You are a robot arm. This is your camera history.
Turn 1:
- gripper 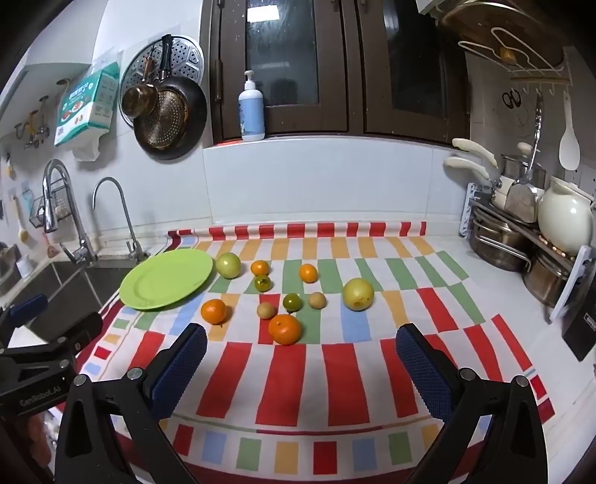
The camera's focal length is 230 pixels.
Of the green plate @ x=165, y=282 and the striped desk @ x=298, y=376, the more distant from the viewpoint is the green plate.
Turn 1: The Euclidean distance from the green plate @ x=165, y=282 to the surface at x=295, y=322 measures 30.7 cm.
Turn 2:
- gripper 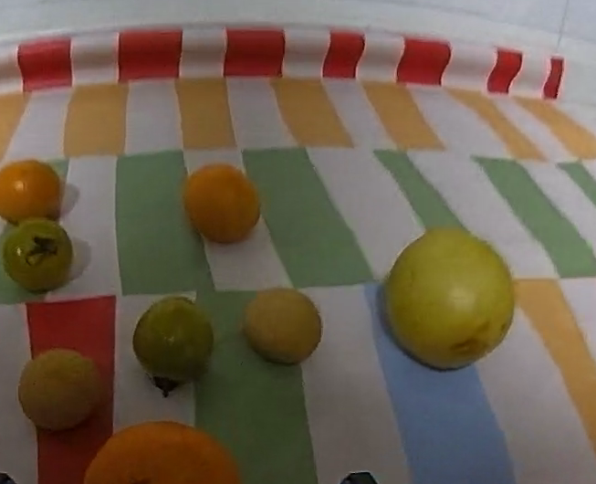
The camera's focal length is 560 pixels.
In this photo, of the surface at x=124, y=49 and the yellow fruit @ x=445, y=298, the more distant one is the surface at x=124, y=49.
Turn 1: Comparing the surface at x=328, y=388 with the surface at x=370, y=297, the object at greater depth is the surface at x=370, y=297.
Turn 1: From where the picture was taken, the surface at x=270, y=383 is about 23.7 cm away.
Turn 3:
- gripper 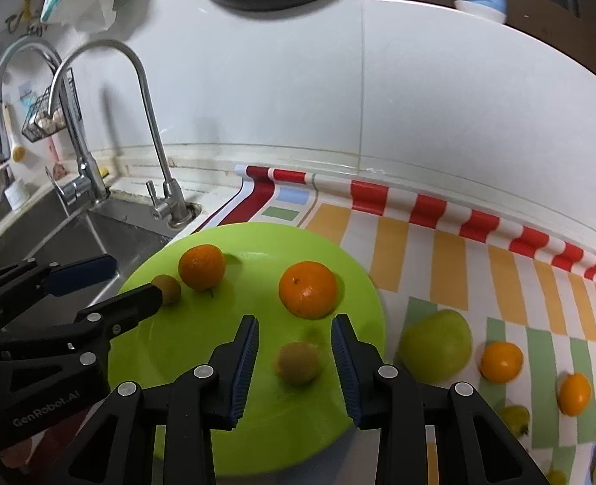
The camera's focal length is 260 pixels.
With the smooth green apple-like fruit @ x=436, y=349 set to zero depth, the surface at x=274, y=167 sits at 19.1 cm.
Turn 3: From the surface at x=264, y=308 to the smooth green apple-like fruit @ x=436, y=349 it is 12.9 cm.
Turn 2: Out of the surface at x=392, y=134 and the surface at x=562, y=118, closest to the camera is the surface at x=392, y=134.
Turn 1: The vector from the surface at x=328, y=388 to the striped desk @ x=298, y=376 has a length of 3.9 cm.
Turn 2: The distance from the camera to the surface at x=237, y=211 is 23.7 cm.
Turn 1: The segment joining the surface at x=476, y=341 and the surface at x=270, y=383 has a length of 30.0 cm.
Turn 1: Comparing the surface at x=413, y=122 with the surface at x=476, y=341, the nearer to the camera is the surface at x=476, y=341.
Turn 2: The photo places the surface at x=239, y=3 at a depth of 39.0 cm.
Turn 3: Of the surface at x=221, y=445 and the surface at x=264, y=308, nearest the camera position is the surface at x=221, y=445.
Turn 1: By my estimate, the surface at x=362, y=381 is 23.3 cm from the camera.
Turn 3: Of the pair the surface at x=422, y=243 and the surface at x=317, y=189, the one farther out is the surface at x=317, y=189.
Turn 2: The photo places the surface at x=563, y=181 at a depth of 34.9 cm.
